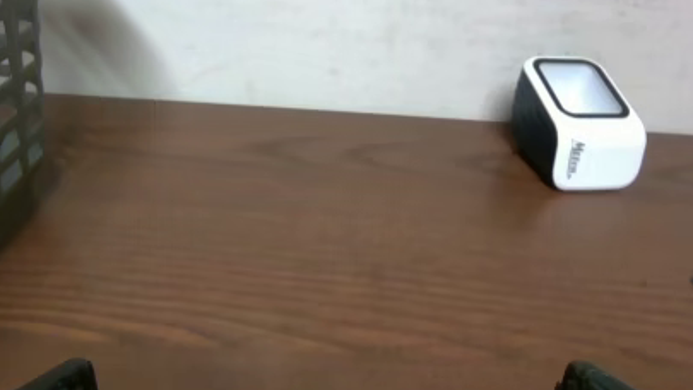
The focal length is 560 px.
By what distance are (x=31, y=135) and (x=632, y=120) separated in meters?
0.489

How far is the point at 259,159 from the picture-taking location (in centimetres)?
51.2

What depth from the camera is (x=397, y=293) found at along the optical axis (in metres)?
0.373

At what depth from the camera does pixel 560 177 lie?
1.638 ft

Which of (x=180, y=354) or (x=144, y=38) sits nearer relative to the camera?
(x=180, y=354)

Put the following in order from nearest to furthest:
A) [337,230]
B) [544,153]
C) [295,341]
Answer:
[295,341]
[337,230]
[544,153]

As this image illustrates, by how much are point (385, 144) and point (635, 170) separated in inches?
8.99

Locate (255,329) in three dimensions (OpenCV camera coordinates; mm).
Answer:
(-55, 80, 331)

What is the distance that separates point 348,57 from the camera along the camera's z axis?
0.595 meters

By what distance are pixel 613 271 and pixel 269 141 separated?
1.051 ft

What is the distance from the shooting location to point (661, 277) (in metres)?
0.414

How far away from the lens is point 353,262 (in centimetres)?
39.5

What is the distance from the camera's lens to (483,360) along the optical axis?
1.080ft

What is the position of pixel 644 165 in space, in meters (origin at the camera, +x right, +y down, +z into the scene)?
(0.300, -0.030, 0.572)

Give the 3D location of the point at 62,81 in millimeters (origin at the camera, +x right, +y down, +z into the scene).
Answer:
(-313, -125, 597)

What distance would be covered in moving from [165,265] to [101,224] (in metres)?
0.072

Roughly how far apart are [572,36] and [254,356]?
0.476 metres

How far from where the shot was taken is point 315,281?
1.230 ft

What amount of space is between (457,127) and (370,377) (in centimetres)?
36.6

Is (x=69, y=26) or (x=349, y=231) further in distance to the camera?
(x=69, y=26)

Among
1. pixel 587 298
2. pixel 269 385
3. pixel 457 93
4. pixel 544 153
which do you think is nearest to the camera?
pixel 269 385

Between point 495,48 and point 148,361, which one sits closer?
point 148,361

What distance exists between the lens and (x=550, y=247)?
0.435 meters
